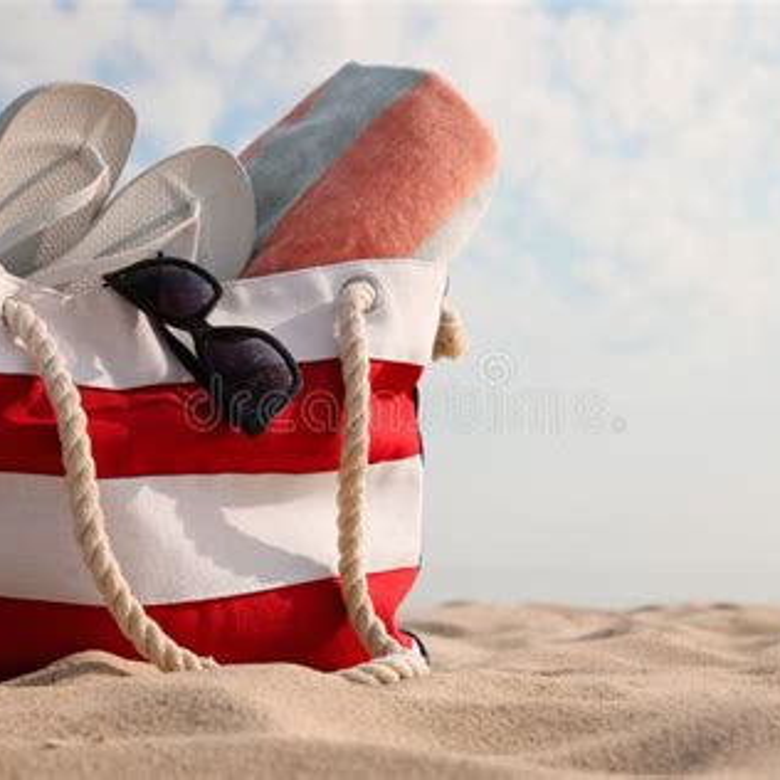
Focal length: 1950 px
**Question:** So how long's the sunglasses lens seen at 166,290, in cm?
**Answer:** approximately 6.7 centimeters

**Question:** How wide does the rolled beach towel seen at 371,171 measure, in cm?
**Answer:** approximately 17.7 centimeters

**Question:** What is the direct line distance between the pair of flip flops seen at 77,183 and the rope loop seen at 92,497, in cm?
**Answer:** approximately 25.8 centimeters

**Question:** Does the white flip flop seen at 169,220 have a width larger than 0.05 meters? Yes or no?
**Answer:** yes

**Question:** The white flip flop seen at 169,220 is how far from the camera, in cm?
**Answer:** approximately 133.0 centimeters

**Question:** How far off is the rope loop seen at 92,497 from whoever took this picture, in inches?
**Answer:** approximately 45.9 inches

